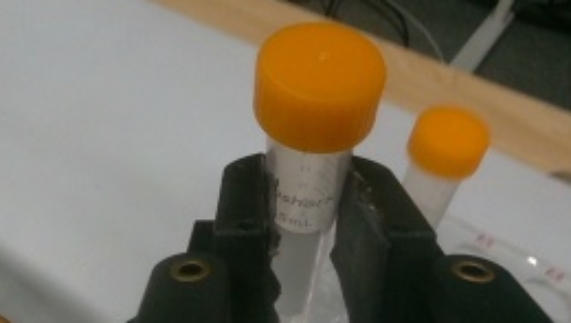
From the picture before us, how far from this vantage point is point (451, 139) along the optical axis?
0.444 feet

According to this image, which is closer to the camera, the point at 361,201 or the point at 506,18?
the point at 361,201

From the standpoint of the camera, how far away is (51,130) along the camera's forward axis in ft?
0.95

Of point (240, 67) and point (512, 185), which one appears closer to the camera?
point (512, 185)

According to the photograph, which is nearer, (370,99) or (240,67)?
(370,99)

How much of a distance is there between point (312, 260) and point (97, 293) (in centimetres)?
16.0

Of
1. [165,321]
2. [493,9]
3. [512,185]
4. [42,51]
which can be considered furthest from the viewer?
[493,9]

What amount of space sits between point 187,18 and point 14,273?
0.777 feet

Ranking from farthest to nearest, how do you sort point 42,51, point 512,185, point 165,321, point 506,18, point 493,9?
point 493,9 > point 506,18 > point 42,51 > point 512,185 > point 165,321

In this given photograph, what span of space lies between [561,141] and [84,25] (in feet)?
1.20

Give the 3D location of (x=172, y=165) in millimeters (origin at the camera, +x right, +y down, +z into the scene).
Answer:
(-67, 3, 278)

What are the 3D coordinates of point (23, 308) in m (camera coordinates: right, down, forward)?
(-0.122, 0.069, 0.213)

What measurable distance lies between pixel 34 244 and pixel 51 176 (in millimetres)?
46

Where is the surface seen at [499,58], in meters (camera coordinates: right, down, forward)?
(0.629, -0.304, 1.450)

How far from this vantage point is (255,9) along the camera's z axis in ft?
1.43

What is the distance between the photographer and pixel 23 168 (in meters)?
0.27

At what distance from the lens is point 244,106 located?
31.8cm

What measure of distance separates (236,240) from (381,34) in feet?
4.98

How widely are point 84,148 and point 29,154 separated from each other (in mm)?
32

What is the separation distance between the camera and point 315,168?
8.4cm

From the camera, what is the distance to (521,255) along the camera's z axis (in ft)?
0.56

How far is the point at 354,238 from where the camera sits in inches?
3.47

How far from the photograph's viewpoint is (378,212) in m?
0.08
